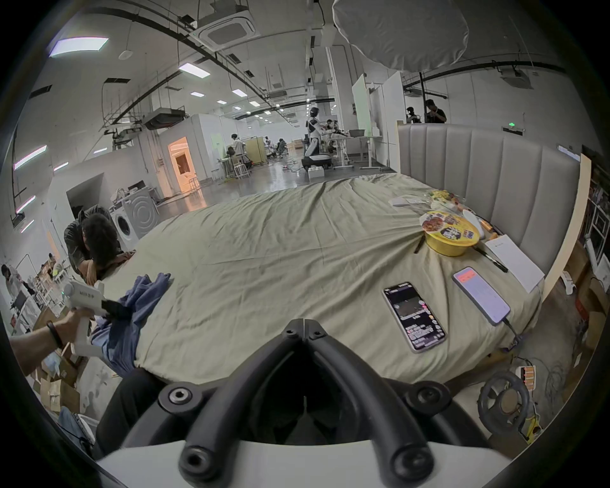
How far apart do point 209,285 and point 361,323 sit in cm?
39.7

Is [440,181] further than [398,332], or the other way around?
[440,181]

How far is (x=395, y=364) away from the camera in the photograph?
0.714 ft

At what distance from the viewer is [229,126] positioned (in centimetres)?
611.7

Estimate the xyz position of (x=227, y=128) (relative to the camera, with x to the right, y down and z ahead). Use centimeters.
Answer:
(-327.7, -484.5, 609.8)

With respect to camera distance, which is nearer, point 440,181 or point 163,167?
point 440,181

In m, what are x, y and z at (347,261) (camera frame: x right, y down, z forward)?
(0.107, 0.045, 0.445)

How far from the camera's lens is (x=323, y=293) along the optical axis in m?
0.37

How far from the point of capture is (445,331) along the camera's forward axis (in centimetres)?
23.0

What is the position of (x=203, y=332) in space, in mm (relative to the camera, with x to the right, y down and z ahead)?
(-218, 188, 317)

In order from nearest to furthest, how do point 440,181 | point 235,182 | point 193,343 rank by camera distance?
1. point 193,343
2. point 440,181
3. point 235,182

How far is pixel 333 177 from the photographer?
332.3 centimetres

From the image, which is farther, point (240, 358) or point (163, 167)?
point (163, 167)

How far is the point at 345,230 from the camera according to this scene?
57.6cm

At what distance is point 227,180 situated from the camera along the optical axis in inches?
216.38

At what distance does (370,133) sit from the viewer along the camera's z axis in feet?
10.34

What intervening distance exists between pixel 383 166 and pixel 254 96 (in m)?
6.03

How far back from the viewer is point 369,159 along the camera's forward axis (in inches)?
139.33

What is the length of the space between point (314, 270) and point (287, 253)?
11.7 cm

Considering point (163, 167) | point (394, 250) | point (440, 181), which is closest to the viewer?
point (394, 250)

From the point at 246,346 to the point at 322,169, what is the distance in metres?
3.56

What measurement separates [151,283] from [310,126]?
4.34 metres

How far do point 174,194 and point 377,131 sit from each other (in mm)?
7531
